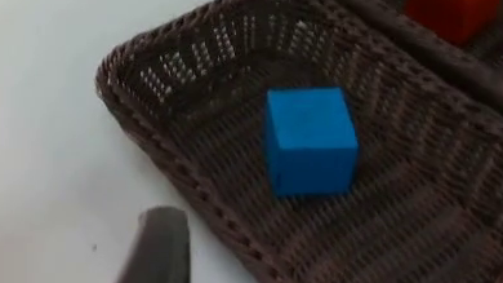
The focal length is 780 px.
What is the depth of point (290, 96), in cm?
51.6
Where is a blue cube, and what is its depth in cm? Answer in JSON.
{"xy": [310, 131], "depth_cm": 49.4}
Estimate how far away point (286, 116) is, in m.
0.503
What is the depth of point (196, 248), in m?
0.510
